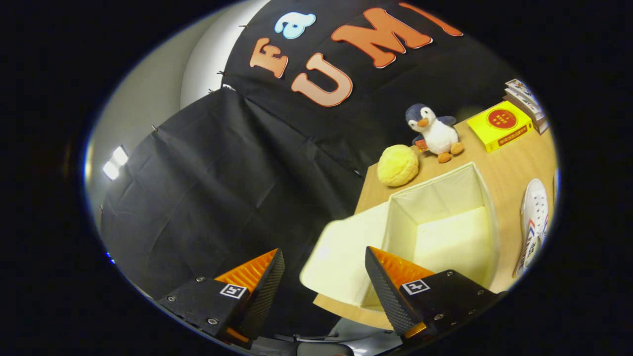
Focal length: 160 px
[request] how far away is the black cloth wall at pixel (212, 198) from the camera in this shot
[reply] about 69.3 cm
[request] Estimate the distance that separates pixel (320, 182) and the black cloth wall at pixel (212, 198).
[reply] about 65.8 cm
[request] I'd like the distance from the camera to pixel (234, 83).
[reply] about 87.5 cm
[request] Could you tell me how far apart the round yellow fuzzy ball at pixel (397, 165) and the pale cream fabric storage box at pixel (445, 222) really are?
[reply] about 27.5 cm
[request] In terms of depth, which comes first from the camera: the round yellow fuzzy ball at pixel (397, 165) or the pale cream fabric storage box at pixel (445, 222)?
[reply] the pale cream fabric storage box
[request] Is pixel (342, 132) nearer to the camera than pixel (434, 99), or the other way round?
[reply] pixel (434, 99)
